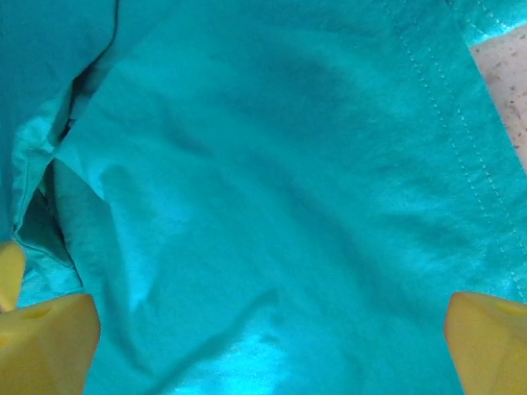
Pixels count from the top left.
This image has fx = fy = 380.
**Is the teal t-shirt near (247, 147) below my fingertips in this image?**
no

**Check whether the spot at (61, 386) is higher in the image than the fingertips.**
no

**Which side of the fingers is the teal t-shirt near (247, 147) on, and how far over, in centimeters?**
left by 1.0 centimeters

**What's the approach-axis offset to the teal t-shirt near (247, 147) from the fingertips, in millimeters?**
105 millimeters

